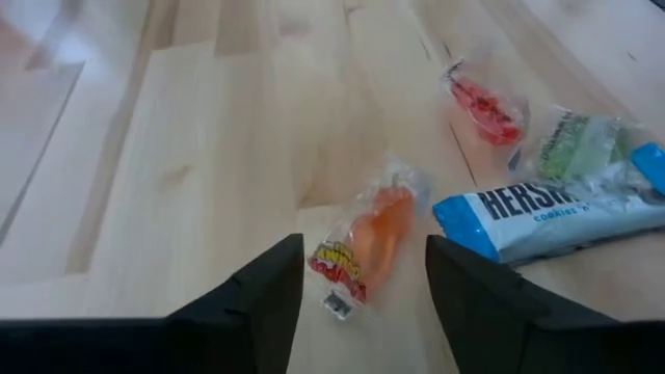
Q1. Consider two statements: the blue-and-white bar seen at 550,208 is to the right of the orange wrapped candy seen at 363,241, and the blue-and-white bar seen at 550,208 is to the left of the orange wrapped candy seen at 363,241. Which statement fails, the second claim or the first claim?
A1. the second claim

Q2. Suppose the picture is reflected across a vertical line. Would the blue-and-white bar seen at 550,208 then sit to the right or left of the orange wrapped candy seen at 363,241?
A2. left

